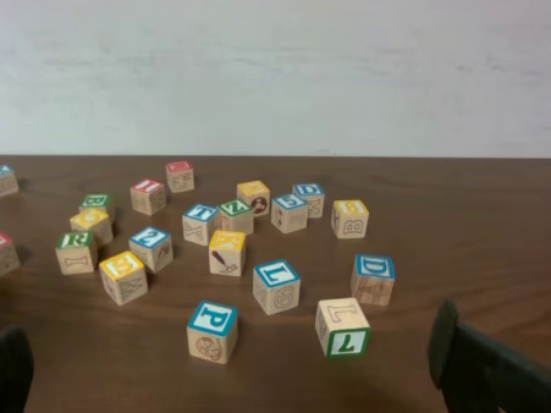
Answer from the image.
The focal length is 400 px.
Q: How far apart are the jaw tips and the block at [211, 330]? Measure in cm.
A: 19.1 cm.
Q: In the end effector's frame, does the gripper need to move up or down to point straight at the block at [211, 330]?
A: Down.
